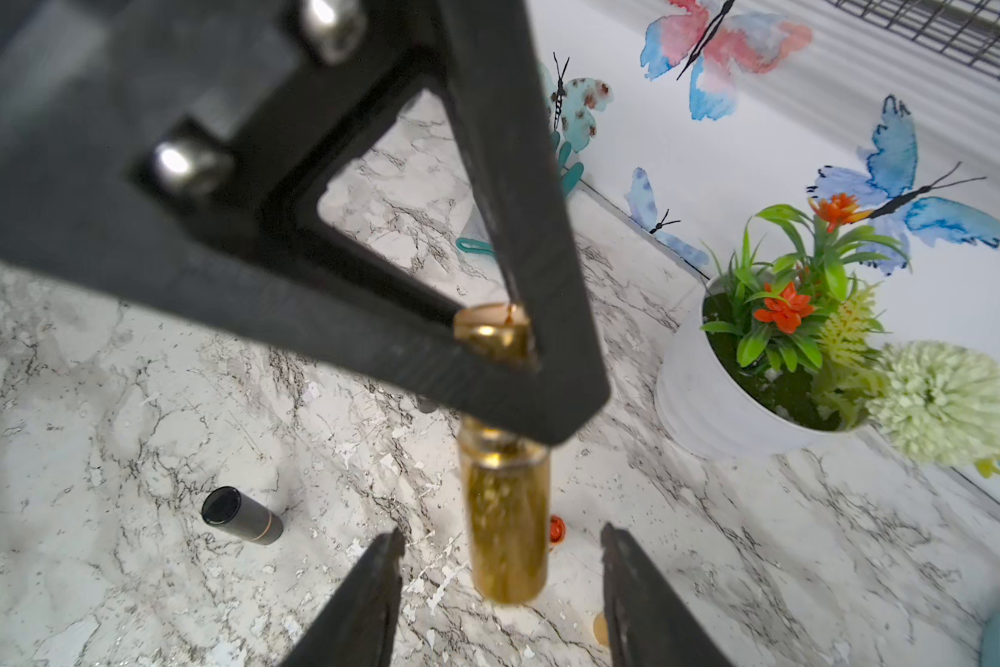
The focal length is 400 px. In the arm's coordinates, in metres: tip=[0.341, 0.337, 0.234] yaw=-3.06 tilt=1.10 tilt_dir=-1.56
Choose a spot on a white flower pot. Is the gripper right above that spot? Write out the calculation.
White flower pot: pixel (713, 419)
Where the gripper would land: (449, 613)
Error right in the image: about 0.178 m
Error up in the image: about 0.107 m
Image right, in the arm's axes = (cos(yaw), sin(yaw)) = (cos(-3.06), sin(-3.06)) = (-0.997, -0.082)
Image up, in the arm's axes = (-sin(yaw), cos(yaw)) = (0.082, -0.997)
Move = error right * image right + error up * image up = 0.178 * (-0.997, -0.082) + 0.107 * (0.082, -0.997) = (-0.169, -0.121) m
New position = tip + move = (0.341, 0.337) + (-0.169, -0.121) = (0.172, 0.216) m
Length of the move = sqrt((-0.169)^2 + (-0.121)^2) = 0.208 m
Lined up (within 0.02 m)? 0.208 >= 0.02, so no
